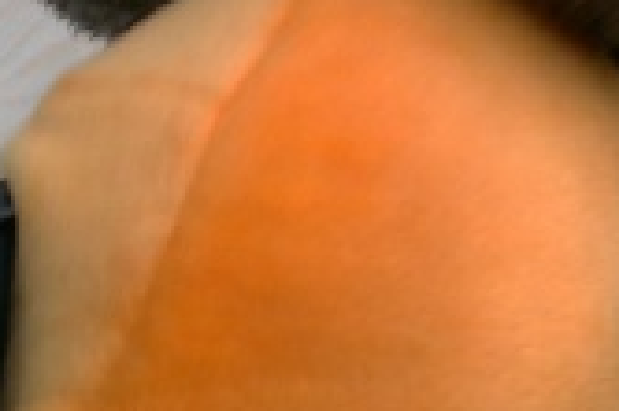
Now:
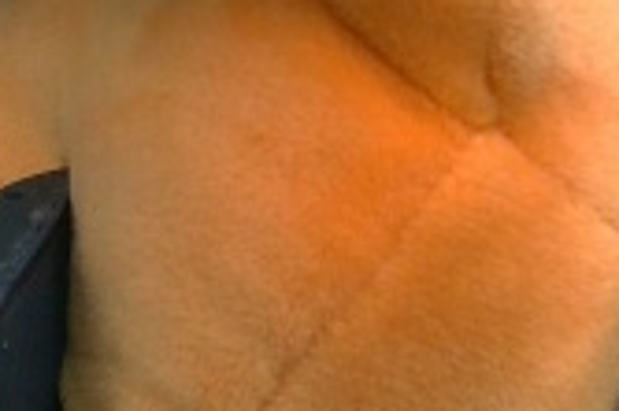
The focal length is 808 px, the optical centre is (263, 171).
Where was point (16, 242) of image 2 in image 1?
on the gripper
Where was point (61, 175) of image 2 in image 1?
hidden
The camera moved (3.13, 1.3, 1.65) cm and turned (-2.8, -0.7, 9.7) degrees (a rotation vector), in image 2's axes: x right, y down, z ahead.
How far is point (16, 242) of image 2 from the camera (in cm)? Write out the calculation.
In image 1: it moves with the camera, so can't triangulate
Estimated depth ≈ 7.7 cm
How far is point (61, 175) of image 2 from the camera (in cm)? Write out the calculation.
In image 1: hidden, so can't triangulate
Estimated depth ≈ 9.1 cm
